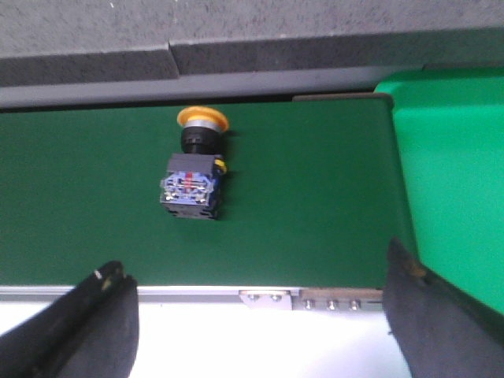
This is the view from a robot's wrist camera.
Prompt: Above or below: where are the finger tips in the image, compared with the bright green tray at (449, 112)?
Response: Below.

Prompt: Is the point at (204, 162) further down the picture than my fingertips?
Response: No.

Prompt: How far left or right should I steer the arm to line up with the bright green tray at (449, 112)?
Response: Right by 18.6cm.

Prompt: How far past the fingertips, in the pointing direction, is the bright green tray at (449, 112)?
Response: About 27.7cm.

